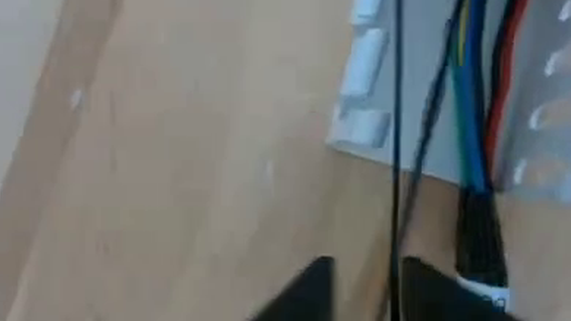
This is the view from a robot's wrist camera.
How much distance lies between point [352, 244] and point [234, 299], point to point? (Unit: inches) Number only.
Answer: 1.6
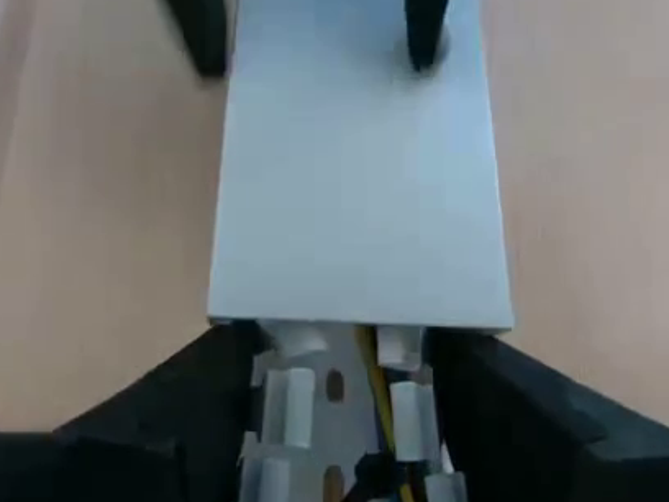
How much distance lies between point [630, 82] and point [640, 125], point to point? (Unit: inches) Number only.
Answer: 0.7
